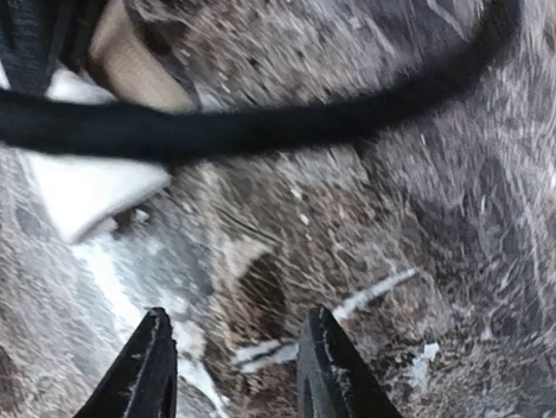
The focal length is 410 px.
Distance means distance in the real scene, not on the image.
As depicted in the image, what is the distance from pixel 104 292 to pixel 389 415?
11.0 cm

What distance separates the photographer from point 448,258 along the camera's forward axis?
14.1cm

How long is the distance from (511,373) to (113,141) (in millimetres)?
172

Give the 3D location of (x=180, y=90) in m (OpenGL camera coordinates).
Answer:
(-0.034, 0.042, -0.136)

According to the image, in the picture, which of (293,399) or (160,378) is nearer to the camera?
(160,378)

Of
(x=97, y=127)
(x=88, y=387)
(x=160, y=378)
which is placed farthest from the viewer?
(x=88, y=387)

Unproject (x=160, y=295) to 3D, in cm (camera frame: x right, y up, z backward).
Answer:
(-3.9, -3.0, -13.2)

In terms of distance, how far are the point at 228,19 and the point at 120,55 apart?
0.043 m

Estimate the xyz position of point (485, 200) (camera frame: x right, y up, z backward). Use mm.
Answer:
(80, 3, -144)

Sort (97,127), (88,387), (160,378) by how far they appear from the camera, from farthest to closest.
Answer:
(88,387) > (97,127) > (160,378)

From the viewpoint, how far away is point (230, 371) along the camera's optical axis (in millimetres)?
132

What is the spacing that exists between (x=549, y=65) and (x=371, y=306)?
135 mm

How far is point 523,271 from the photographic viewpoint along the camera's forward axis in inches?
5.66

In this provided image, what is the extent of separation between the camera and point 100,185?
0.334ft

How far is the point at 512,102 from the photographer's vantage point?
0.147 m

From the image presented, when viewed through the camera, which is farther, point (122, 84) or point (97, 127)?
point (122, 84)

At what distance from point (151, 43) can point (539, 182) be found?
165mm

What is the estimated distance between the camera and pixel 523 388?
0.141 meters

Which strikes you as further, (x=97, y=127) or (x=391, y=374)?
(x=391, y=374)

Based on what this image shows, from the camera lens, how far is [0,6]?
0.291 feet

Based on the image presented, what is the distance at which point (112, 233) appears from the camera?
0.131 metres

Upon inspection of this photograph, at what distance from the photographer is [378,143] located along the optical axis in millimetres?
141

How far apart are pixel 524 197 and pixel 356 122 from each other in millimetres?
77
